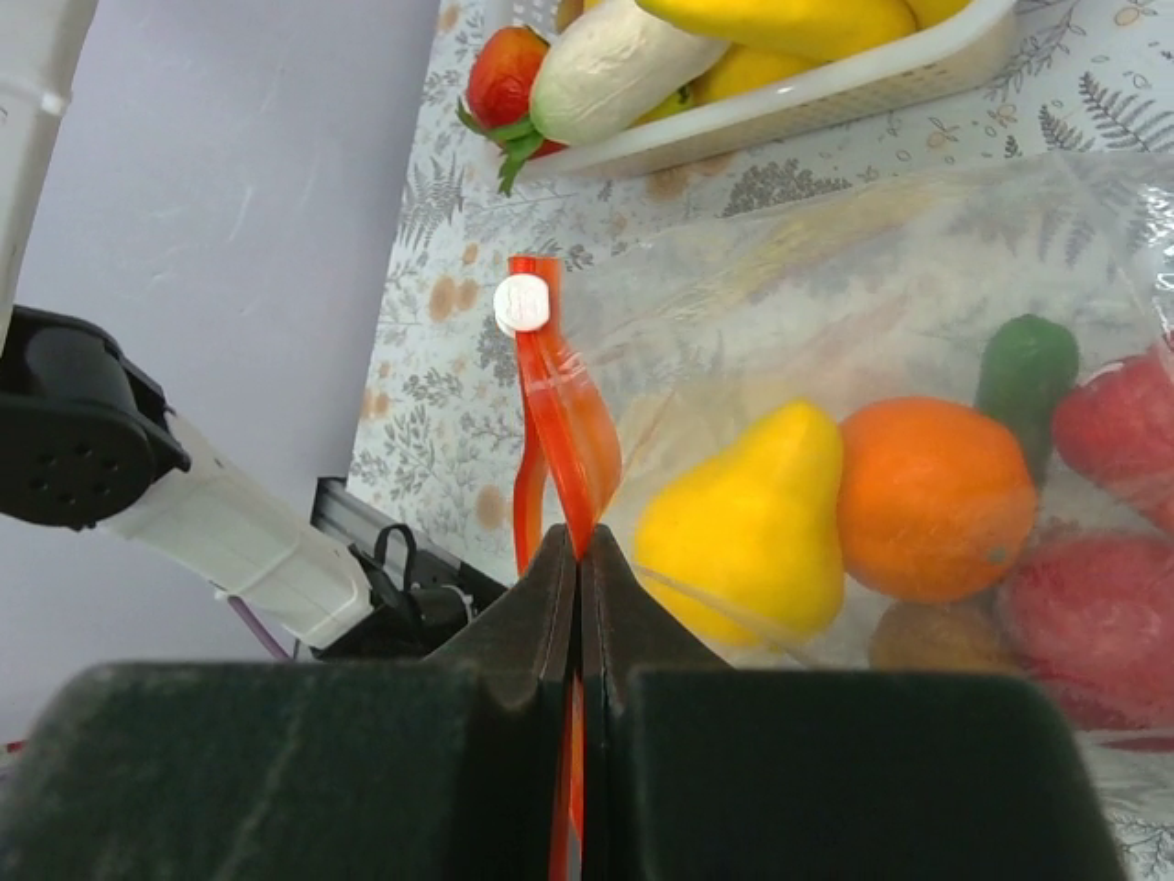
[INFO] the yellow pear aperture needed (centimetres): 7
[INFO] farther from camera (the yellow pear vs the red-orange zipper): yellow pear
